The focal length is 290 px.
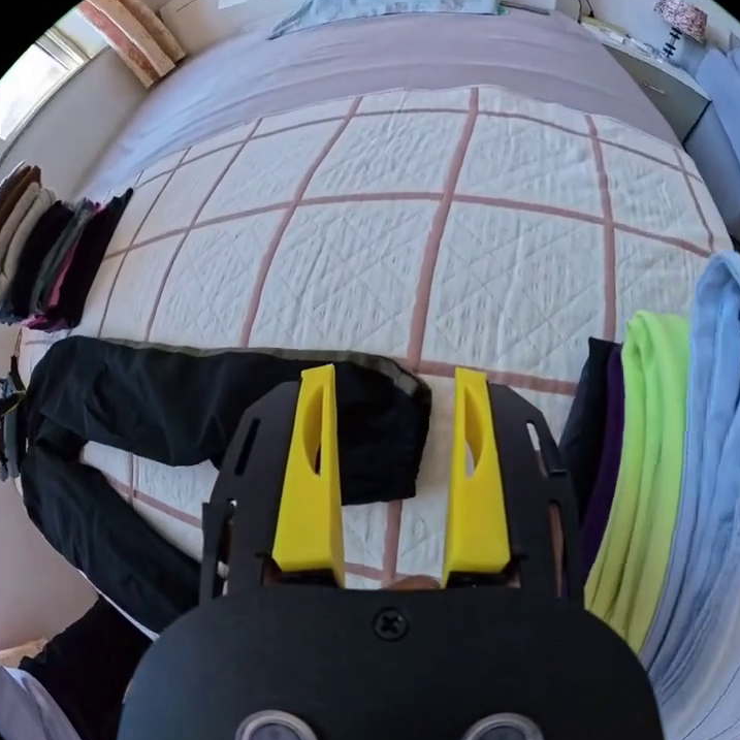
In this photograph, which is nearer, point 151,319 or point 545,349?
point 545,349

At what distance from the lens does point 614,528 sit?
105 millimetres

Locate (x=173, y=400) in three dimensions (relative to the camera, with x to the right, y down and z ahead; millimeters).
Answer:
(-206, 26, 265)

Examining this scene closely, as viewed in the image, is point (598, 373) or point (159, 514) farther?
point (159, 514)

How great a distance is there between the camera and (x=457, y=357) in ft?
0.766

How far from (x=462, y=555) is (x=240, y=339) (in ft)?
0.957

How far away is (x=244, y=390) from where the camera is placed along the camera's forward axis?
0.835 feet

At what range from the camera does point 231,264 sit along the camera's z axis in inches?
12.51

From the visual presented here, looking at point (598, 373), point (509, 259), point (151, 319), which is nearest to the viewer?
point (598, 373)

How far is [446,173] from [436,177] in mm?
13

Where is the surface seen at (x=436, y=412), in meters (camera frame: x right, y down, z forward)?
(0.054, 0.034, 0.229)

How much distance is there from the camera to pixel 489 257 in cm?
24.5

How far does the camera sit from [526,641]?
0.032 metres

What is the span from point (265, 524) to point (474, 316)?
22.6cm

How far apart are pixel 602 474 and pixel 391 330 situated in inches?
7.90

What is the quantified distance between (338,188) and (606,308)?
12.21 inches

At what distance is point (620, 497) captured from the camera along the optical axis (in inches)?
4.30

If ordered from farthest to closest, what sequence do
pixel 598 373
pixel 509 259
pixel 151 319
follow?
pixel 151 319 > pixel 509 259 > pixel 598 373

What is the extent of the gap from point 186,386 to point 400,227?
0.888 feet

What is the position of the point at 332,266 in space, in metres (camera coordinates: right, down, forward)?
(-0.038, -0.103, 0.282)

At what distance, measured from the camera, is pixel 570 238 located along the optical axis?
229 millimetres

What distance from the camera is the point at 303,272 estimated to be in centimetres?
28.8
